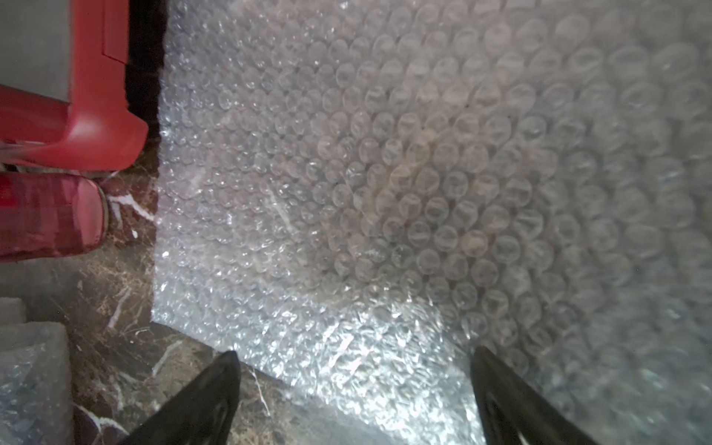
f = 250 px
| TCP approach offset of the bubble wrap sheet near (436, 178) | 3 centimeters. |
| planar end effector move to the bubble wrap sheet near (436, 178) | Right 3 centimeters, up 6 centimeters. |
